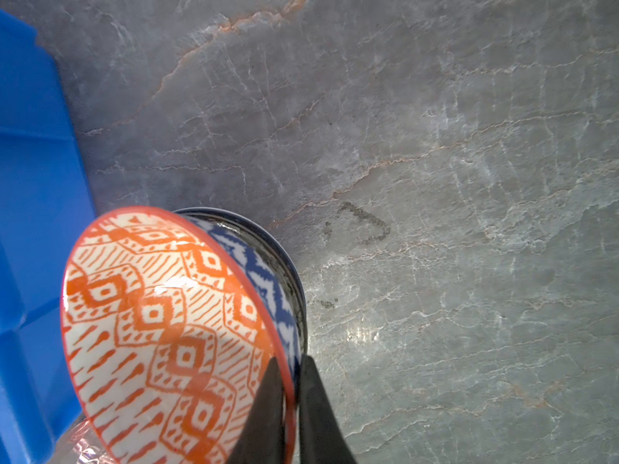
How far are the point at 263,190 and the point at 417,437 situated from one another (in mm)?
241

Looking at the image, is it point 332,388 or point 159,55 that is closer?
point 159,55

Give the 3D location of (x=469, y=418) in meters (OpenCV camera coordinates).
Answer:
(0.135, 0.149, 0.239)

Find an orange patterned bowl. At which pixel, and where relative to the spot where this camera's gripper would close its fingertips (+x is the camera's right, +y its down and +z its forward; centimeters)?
(162,329), offset (-7.3, 0.3, 4.4)

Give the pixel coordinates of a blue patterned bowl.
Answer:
(267, 273)

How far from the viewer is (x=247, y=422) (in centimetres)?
6.5

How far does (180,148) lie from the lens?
185mm

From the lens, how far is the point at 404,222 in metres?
0.201

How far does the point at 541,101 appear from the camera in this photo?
18.5 cm

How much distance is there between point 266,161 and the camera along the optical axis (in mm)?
188

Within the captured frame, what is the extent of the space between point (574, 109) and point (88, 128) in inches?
13.49

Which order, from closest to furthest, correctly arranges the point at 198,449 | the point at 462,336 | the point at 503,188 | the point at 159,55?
the point at 198,449
the point at 159,55
the point at 503,188
the point at 462,336

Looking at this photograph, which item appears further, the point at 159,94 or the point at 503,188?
the point at 503,188

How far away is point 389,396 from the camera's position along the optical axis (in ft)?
0.765

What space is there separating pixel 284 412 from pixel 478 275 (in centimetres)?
19.1

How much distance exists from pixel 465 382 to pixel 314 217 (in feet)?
0.596

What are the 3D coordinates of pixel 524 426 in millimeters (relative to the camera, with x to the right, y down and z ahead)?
(180, 154, 241)

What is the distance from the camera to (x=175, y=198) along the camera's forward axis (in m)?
0.193

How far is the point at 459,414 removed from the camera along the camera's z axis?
9.37 inches
